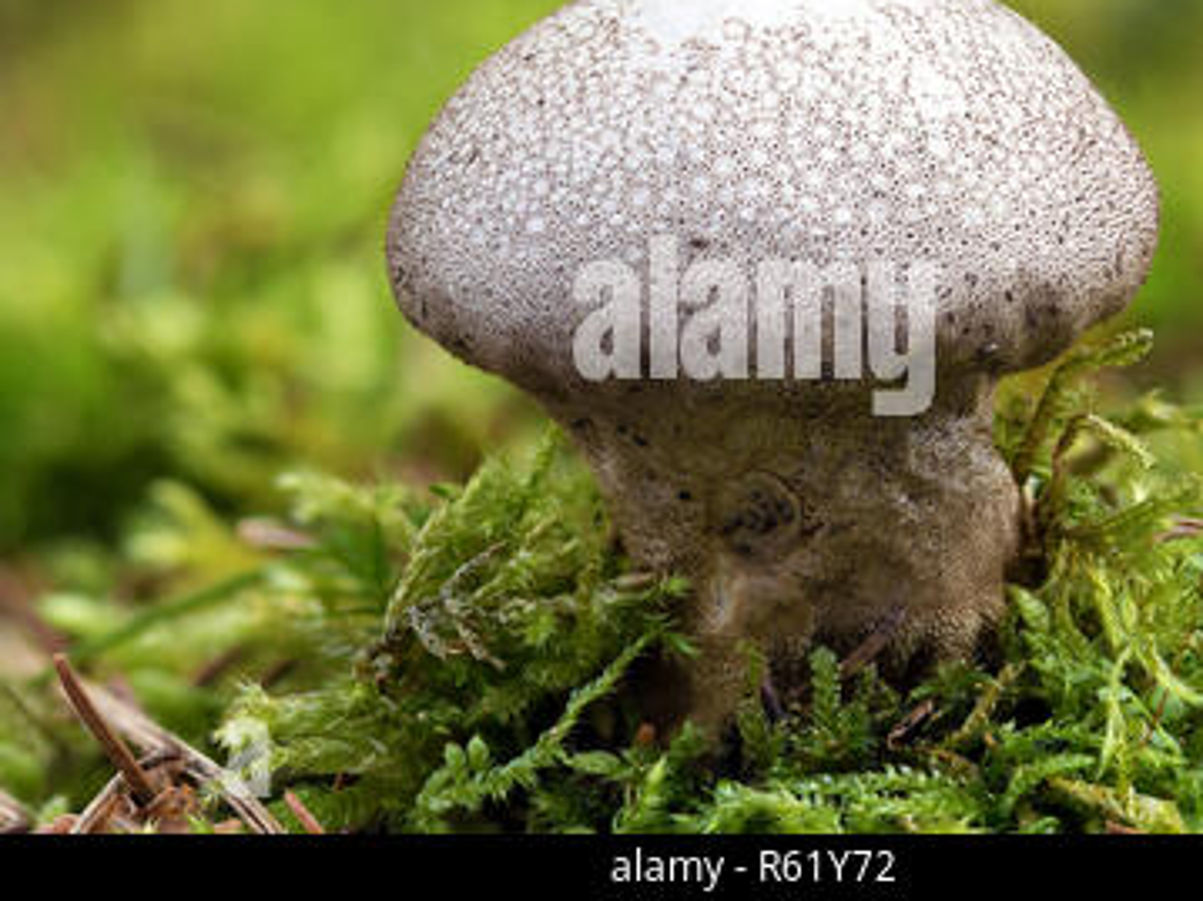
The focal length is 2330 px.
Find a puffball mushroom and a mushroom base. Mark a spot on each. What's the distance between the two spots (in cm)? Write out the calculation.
Puffball mushroom: at (799, 179), depth ~ 13.4 cm
Mushroom base: at (802, 524), depth ~ 15.0 cm
Difference in the image plane ~ 2.1 cm
Depth difference = 15.0 - 13.4 = 1.6 cm
Total distance = sqrt(difference in the image plane**2 + depth difference**2) = sqrt(2.1**2 + 1.6**2) = 2.6 cm
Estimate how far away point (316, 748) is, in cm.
15.6
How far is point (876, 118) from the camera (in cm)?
13.7
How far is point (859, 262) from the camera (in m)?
0.133
